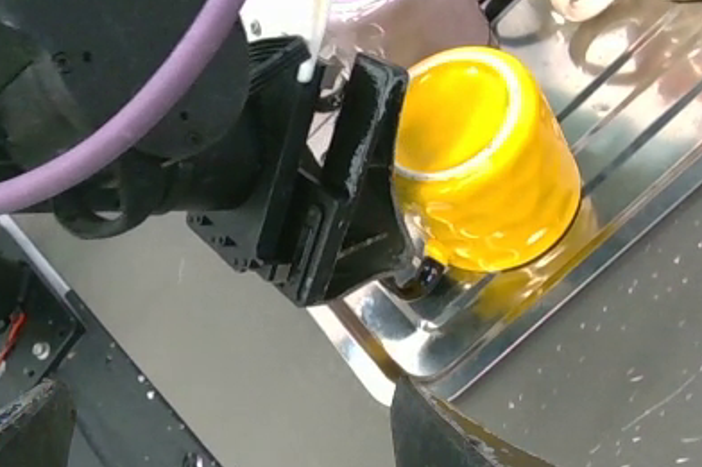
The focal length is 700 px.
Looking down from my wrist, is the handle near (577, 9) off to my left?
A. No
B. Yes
A.

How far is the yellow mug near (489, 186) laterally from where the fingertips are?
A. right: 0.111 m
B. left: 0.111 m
A.

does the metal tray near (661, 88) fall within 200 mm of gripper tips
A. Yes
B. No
B.

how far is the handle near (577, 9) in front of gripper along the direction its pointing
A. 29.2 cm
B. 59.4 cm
A.

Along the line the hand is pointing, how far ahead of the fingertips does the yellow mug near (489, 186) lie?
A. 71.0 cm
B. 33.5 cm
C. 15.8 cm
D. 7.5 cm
C.

